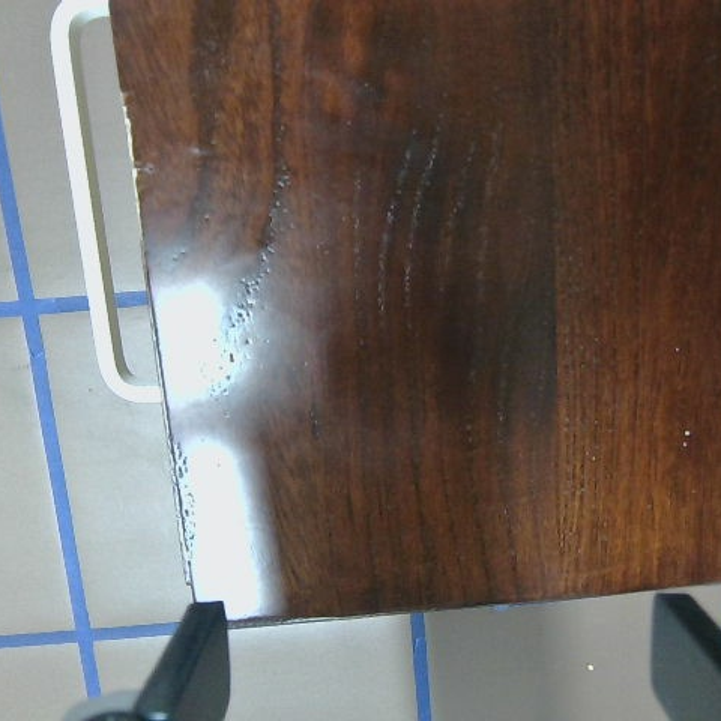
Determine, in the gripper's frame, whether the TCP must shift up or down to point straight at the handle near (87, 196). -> Shift up.
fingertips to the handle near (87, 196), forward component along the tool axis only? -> About 5.6 inches along the axis.
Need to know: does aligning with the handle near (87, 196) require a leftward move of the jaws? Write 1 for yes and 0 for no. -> 1
